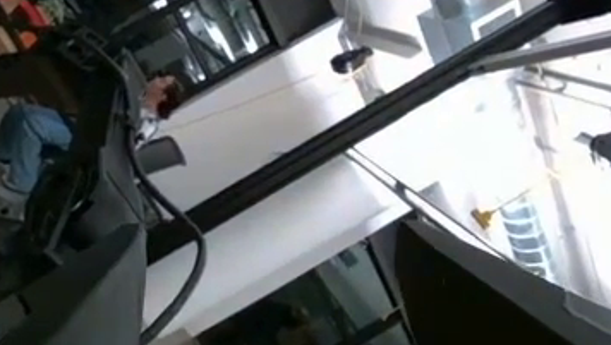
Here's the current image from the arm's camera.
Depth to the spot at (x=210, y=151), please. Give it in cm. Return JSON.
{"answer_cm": 507.2}
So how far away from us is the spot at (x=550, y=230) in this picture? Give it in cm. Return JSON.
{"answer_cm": 398.6}
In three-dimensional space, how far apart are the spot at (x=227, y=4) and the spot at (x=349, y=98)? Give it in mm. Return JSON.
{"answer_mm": 1450}
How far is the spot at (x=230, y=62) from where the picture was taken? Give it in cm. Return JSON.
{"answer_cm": 505.5}
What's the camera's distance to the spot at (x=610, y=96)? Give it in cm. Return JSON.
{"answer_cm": 316.0}
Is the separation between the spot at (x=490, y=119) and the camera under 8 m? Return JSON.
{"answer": true}
